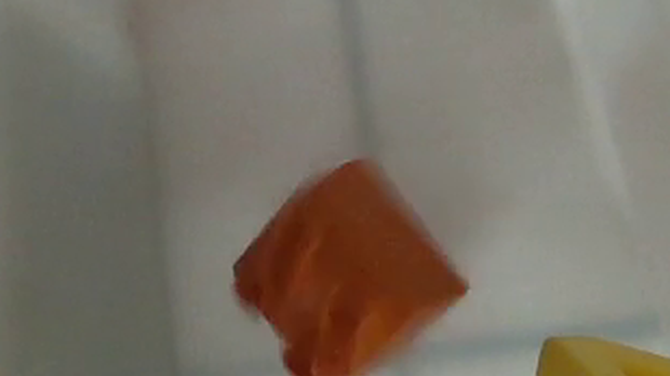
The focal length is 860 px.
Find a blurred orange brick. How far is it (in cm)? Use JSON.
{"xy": [349, 273], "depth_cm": 16.0}
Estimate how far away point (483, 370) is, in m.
0.169
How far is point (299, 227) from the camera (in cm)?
16.5
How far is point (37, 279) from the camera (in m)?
0.139
